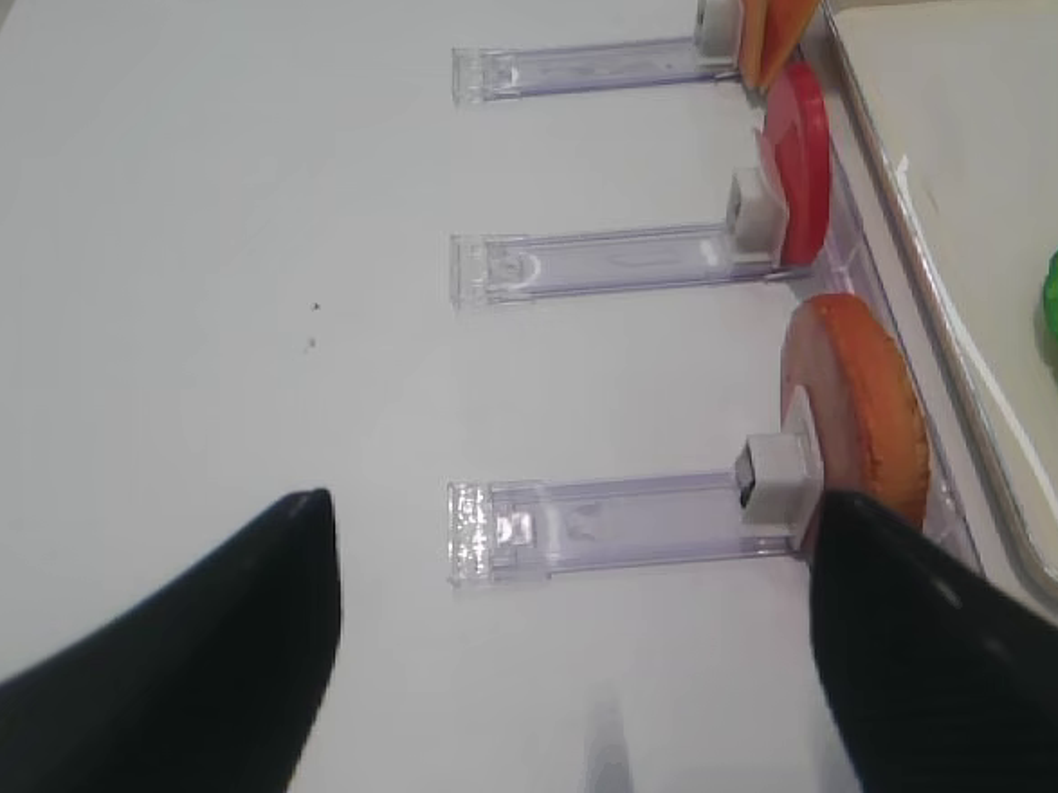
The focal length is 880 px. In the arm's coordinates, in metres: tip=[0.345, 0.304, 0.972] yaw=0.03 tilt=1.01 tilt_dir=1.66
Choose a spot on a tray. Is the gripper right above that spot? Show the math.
Tray: at (992, 62)
Spot straight below the gripper: (624, 784)
Error right in the picture ≈ 0.208 m
Error up in the picture ≈ 0.338 m
Picture right, in the arm's axes = (cos(yaw), sin(yaw)) = (cos(0.03), sin(0.03)) = (1.000, 0.030)
Picture up, in the arm's axes = (-sin(yaw), cos(yaw)) = (-0.030, 1.000)
Move = error right * picture right + error up * picture up = 0.208 * (1.000, 0.030) + 0.338 * (-0.030, 1.000) = (0.198, 0.344) m
Target = tip + move = (0.345, 0.304) + (0.198, 0.344) = (0.543, 0.648) m
Distance to move = sqrt(0.198^2 + 0.344^2) = 0.397 m
Lined up (within 0.02 m)? 0.397 >= 0.02, so no
